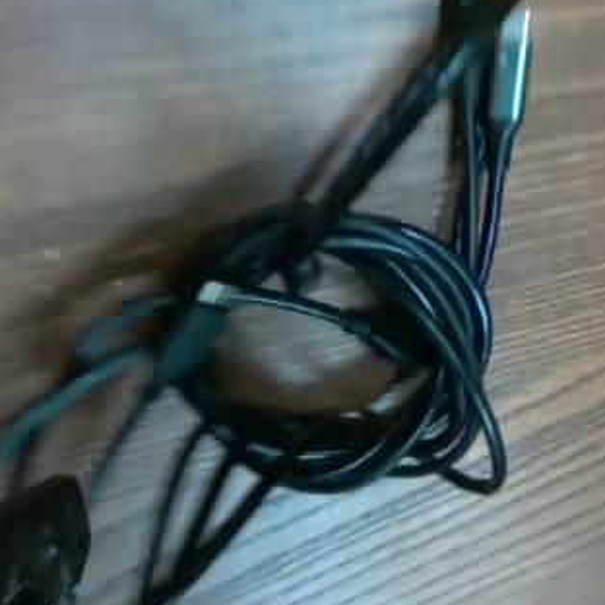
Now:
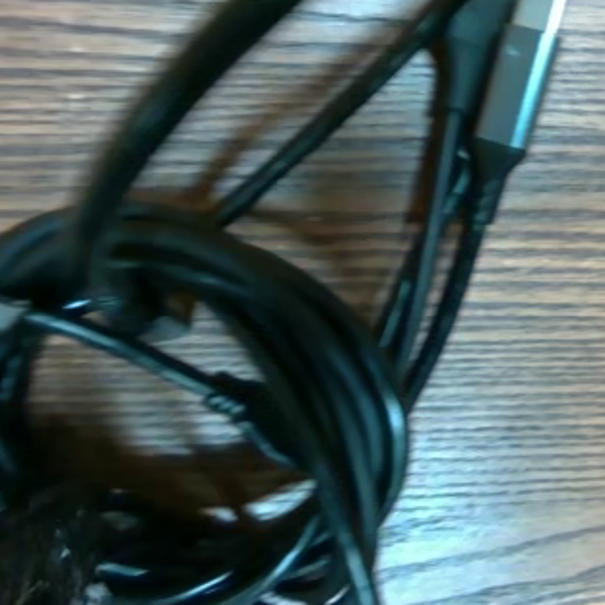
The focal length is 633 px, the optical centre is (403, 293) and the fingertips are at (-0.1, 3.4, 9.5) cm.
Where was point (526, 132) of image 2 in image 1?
[519, 108]
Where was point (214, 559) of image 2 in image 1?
[368, 438]
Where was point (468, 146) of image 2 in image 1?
[482, 124]
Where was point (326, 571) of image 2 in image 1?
[446, 425]
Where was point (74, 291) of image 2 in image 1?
[245, 275]
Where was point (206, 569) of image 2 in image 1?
[365, 445]
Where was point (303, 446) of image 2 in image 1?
[435, 343]
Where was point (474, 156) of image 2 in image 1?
[487, 129]
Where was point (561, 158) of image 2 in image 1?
[536, 115]
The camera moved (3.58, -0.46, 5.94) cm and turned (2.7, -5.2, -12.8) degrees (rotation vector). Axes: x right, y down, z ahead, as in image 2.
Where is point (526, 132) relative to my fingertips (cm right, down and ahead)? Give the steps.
In image 1: (519, 108)
Lens distortion: small
Corrected for the turn = (519, 108) rotated by (-2.7, 5.2, 12.8) degrees = (613, 173)
Disparity in x = 613 - 526 = 87 px
Pixels from centre = 613 - 403 = 210 px
Depth = (focal length * move right - pixels from centre * move ahead) / disparity = (633 * 3.58 - 210 * 5.94) / 87 = (2266.14 - 1247.4) / 87 = 1018.74 / 87 = 11.7 cm
Right of the camera = (x - centre x) * depth / focal length = (526 - 403) * 11.7 / 633 = 2.3 cm
Down from the camera = (y - centre y) * depth / focal length = (132 - 293) * 11.7 / 633 = -3.0 cm
Offset = (right, down, depth) - fingertips = (2.3, -3.0, 11.7) - (-0.1, 3.4, 9.5) = (2.4, -6.4, 2.2) cm
If I closed now, would that point be between the fingertips? no
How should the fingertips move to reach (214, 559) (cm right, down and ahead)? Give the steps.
In image 1: (368, 438)
Lens distortion: small
Corrected for the turn = (368, 438) rotated by (-2.7, 5.2, 12.8) degrees = (390, 464)
Disparity in x = 390 - 214 = 176 px
Pixels from centre = 390 - 403 = -13 px
Depth = (focal length * move right - pixels from centre * move ahead) / disparity = (633 * 3.58 - (-13) * 5.94) / 176 = (2266.14 - (-77.22)) / 176 = 2343.36 / 176 = 13.3 cm
Right of the camera = (x - centre x) * depth / focal length = (214 - 403) * 13.3 / 633 = -4.0 cm
Down from the camera = (y - centre y) * depth / focal length = (559 - 293) * 13.3 / 633 = 5.6 cm
Offset = (right, down, depth) - fingertips = (-4.0, 5.6, 13.3) - (-0.1, 3.4, 9.5) = (-3.9, 2.2, 3.8) cm
If I closed now, would that point be between the fingertips? no
